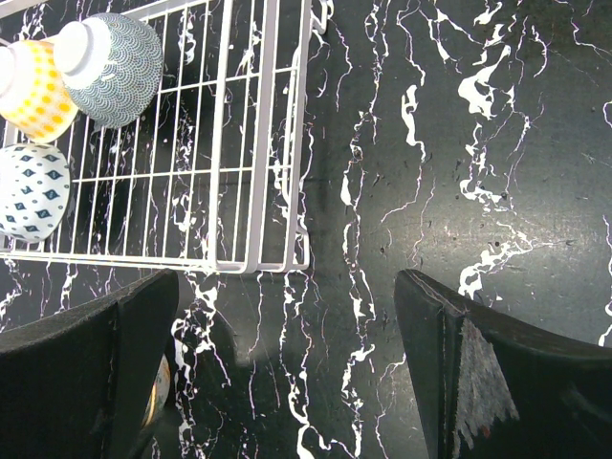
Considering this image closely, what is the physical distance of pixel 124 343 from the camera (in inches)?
4.01

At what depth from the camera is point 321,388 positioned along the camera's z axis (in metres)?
0.324

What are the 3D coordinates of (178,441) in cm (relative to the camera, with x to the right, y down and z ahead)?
(-13.1, 21.3, 38.0)

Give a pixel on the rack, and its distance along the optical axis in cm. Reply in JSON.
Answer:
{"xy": [258, 143], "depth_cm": 24.9}

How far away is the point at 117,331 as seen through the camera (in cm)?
9.8

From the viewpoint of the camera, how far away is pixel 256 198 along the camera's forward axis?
24.8cm

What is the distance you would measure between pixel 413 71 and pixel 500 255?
0.167 metres

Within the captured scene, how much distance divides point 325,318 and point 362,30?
261mm

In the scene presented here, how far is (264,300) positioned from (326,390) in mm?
97

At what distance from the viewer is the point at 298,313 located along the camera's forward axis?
33.9cm

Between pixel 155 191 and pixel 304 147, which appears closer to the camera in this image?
pixel 304 147

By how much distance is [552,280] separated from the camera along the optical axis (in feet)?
0.864

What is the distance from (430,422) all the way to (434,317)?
0.032 meters

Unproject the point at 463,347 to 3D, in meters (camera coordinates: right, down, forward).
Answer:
(0.038, 0.028, 0.090)

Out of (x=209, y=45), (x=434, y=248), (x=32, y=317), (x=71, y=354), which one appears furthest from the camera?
(x=32, y=317)

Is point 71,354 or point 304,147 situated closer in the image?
point 71,354

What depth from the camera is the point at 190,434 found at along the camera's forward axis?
0.375m

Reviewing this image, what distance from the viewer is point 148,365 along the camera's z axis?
0.389 feet
